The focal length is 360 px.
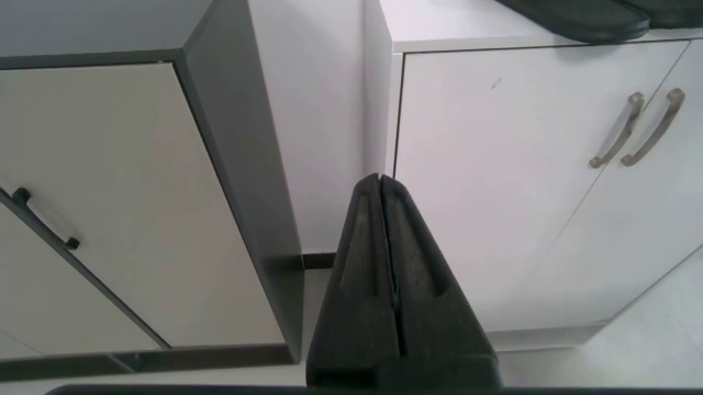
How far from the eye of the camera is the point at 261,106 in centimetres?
57.8

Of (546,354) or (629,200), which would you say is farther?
(546,354)

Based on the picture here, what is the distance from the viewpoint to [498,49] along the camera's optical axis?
28.8 cm

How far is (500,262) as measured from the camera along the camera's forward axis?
1.743 ft

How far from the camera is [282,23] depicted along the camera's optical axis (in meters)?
0.537

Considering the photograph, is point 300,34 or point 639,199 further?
point 300,34

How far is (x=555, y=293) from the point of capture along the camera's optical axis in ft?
2.034

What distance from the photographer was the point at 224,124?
394 millimetres

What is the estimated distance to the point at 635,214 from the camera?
0.461m

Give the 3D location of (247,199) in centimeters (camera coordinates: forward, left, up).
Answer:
(47.9, 13.7, 0.4)

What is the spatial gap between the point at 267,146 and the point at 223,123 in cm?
21.3

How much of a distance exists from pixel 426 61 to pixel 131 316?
0.639 metres

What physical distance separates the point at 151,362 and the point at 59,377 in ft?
0.732

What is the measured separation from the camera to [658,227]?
48.7cm

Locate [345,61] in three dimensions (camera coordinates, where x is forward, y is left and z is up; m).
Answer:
(0.584, 0.008, 0.229)

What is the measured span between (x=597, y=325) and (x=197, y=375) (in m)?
0.893

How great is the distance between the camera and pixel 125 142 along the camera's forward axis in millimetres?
355

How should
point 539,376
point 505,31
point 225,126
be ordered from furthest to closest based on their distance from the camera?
point 539,376 → point 225,126 → point 505,31

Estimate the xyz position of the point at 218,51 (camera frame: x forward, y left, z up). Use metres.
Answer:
(0.383, 0.142, 0.162)

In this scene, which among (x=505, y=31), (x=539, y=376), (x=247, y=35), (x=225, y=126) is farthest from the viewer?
(x=539, y=376)

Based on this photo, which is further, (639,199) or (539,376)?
(539,376)

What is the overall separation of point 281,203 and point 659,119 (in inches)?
22.60

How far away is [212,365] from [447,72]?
0.838 metres
